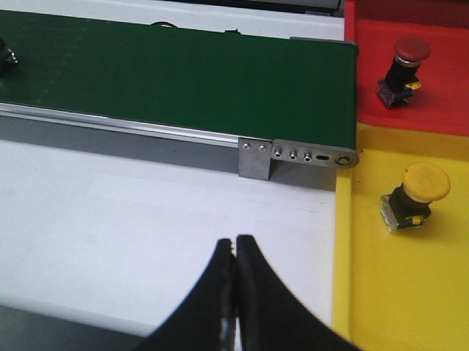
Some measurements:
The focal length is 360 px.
The real-world width of the red button at pixel (411, 49) is close to 3.7 cm.
From the image, the width of the yellow button at pixel (426, 182) is estimated at 3.7 cm.
From the look of it, the yellow button at pixel (426, 182) is 30.4 cm from the camera.
